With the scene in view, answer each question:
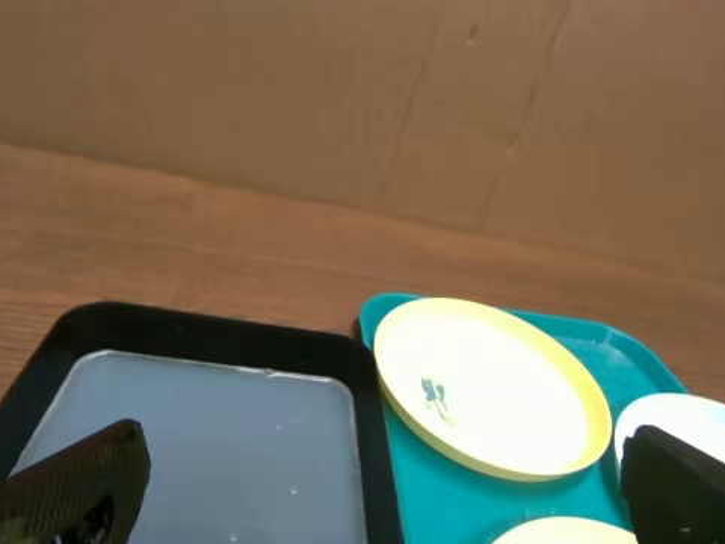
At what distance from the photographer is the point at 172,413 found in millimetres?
284

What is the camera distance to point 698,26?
1.844ft

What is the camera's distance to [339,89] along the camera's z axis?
0.554m

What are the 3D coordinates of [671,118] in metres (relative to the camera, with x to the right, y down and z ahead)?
(0.404, -0.201, 0.617)

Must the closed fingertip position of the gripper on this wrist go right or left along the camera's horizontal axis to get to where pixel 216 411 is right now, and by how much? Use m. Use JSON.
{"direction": "left", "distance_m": 0.090}

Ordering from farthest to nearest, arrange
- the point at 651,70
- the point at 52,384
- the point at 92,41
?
1. the point at 651,70
2. the point at 92,41
3. the point at 52,384

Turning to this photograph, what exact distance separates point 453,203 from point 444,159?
6.2cm

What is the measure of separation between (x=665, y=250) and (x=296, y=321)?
61.6cm

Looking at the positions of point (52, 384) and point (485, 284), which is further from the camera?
point (485, 284)

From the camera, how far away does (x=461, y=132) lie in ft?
1.955

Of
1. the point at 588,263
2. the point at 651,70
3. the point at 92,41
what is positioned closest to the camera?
the point at 92,41

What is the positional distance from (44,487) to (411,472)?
256 millimetres

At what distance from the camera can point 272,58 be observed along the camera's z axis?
1.738 ft

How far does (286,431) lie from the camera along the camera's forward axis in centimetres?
29.3

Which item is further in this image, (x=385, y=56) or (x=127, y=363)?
(x=385, y=56)

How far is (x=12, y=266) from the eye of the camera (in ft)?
1.220

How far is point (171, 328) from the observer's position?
305 mm

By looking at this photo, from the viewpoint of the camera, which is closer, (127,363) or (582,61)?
(127,363)

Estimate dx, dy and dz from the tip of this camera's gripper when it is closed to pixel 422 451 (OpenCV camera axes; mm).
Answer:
(34, 81, 217)

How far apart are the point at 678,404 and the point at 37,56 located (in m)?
0.675

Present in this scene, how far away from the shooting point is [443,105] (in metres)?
0.576

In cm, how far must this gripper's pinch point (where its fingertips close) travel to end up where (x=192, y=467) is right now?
20.0

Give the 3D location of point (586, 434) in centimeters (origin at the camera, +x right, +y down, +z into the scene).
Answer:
(16.3, 11.8, 34.6)

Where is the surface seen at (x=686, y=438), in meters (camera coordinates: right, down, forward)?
(0.254, 0.131, 0.369)

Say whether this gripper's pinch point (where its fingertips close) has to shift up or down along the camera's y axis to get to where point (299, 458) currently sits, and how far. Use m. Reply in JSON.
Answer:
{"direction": "down", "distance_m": 0.072}

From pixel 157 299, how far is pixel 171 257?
0.065 m

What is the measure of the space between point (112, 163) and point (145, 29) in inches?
5.90
